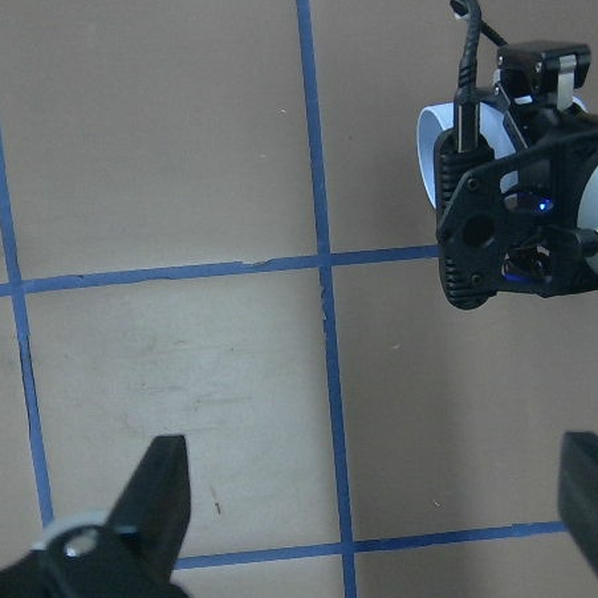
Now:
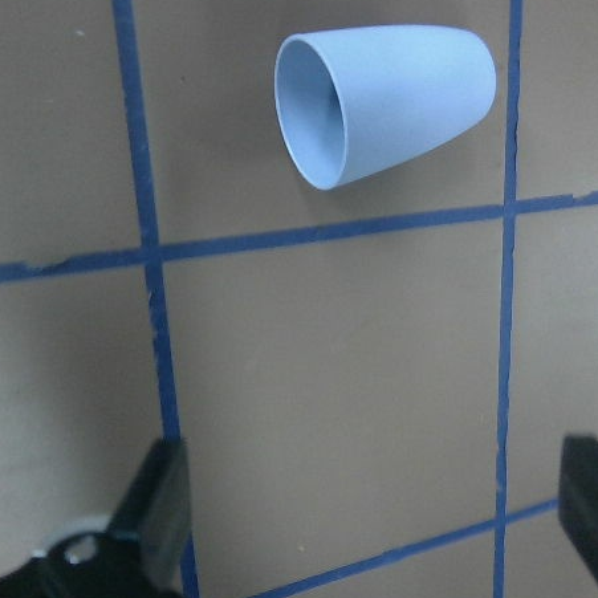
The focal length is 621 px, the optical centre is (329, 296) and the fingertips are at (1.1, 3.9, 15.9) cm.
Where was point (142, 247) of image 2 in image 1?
[319, 254]
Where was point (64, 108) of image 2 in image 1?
[270, 160]
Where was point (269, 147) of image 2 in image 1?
[412, 186]
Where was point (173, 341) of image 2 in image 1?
[337, 324]
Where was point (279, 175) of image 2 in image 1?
[419, 206]
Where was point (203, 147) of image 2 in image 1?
[363, 186]
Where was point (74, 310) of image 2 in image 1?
[271, 297]
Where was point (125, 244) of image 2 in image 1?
[307, 252]
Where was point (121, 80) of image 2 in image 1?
[308, 140]
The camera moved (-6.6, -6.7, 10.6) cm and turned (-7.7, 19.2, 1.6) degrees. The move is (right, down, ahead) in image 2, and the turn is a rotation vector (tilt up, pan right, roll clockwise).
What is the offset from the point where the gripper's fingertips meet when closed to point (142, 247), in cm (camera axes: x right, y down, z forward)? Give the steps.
Match in image 1: (319, 254)
Lens distortion: small
With the camera's turn undone = (319, 254) rotated by (7.7, -19.2, -1.6) degrees = (96, 166)
Disparity in y = 166 - 247 = -81 px
Pixels from centre = 166 - 296 = -130 px
Depth = (focal length * move down - pixels from centre * move ahead) / disparity = (621 * (-6.7) - (-130) * 10.6) / (-81) = (-4160.7 - (-1378)) / (-81) = -2782.7 / (-81) = 34.4 cm
Right of the camera = (x - centre x) * depth / focal length = (142 - 329) * 34.4 / 621 = -10.4 cm
Down from the camera = (y - centre y) * depth / focal length = (247 - 296) * 34.4 / 621 = -2.7 cm
Offset = (right, down, depth) - fingertips = (-10.4, -2.7, 34.4) - (1.1, 3.9, 15.9) = (-11.5, -6.6, 18.5) cm
Would closing now pinch that exact spot? no
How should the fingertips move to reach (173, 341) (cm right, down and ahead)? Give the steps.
Match in image 1: (337, 324)
Lens distortion: small
With the camera's turn undone = (337, 324) rotated by (7.7, -19.2, -1.6) degrees = (121, 242)
Disparity in y = 242 - 341 = -99 px
Pixels from centre = 242 - 296 = -54 px
Depth = (focal length * move down - pixels from centre * move ahead) / disparity = (621 * (-6.7) - (-54) * 10.6) / (-99) = (-4160.7 - (-572.4)) / (-99) = -3588.3 / (-99) = 36.2 cm
Right of the camera = (x - centre x) * depth / focal length = (173 - 329) * 36.2 / 621 = -9.1 cm
Down from the camera = (y - centre y) * depth / focal length = (341 - 296) * 36.2 / 621 = 2.6 cm
Offset = (right, down, depth) - fingertips = (-9.1, 2.6, 36.2) - (1.1, 3.9, 15.9) = (-10.2, -1.3, 20.3) cm
Would closing now pinch that exact spot? no
